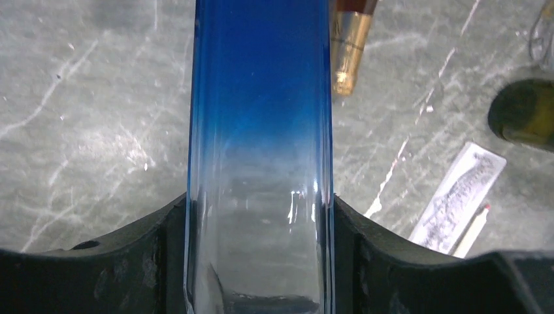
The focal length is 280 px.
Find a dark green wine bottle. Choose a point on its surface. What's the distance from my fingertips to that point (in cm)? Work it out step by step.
Where the fingertips would meet: pixel (264, 192), depth ≈ 14.9 cm
Dark green wine bottle: pixel (522, 106), depth ≈ 29.4 cm
Ahead = object depth - fingertip depth = 29.4 - 14.9 = 14.5 cm
Right of the fingertips ≈ 26.6 cm
Down from the fingertips ≈ -7.3 cm
Distance = sqrt(ahead^2 + right^2 + down^2) = sqrt(14.5^2 + 26.6^2 + (-7.3)^2) = 31.2 cm
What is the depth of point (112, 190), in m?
0.246
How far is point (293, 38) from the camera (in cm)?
11.9
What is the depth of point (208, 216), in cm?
10.9
